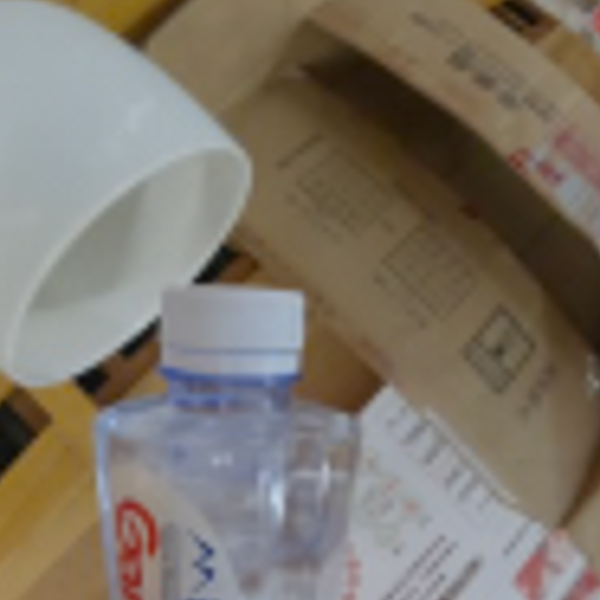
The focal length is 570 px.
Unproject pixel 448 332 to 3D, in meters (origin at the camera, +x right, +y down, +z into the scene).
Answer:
(0.079, 0.014, 0.295)

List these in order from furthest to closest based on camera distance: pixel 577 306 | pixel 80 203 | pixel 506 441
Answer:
pixel 577 306 → pixel 506 441 → pixel 80 203

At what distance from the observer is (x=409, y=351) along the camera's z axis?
289 millimetres

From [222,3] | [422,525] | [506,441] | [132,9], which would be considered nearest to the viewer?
[132,9]

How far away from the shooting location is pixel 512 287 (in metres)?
0.317

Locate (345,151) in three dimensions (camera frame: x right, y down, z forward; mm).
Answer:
(28, -89, 326)

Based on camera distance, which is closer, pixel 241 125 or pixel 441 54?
pixel 441 54

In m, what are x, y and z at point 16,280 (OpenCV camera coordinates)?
(-0.054, -0.006, 0.099)

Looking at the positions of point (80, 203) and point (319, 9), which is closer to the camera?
point (80, 203)

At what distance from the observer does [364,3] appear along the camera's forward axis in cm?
30.3

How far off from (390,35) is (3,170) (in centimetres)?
25.6

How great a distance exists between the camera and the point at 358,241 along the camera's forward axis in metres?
0.304

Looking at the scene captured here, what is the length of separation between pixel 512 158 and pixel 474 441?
151mm

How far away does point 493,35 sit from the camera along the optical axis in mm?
309

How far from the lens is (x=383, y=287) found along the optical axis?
0.297m

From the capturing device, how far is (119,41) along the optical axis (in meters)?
0.130

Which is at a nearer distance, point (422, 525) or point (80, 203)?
point (80, 203)

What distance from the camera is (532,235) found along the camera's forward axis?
361 millimetres

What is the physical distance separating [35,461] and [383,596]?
0.284 m

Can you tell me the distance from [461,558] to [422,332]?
0.222 meters

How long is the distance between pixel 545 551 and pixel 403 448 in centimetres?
16.4

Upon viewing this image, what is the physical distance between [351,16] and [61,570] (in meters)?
0.443

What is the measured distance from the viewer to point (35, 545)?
37.3 centimetres
